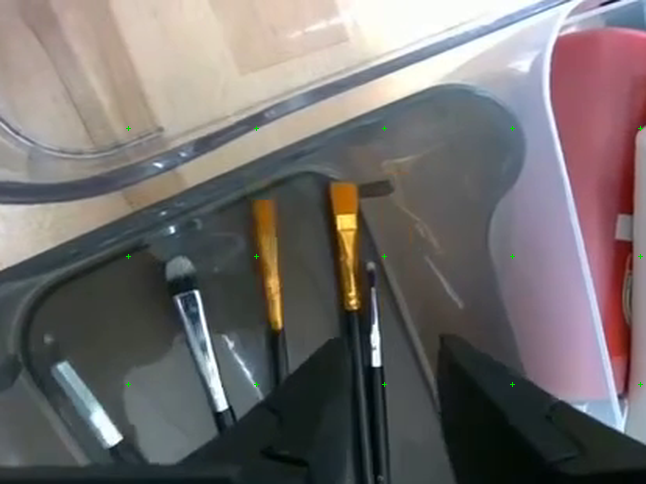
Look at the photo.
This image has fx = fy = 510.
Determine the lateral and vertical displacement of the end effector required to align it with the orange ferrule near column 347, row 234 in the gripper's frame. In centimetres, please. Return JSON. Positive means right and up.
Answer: {"right_cm": -1.5, "up_cm": 0.4}
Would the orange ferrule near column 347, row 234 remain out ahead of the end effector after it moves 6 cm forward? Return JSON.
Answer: {"result": true}
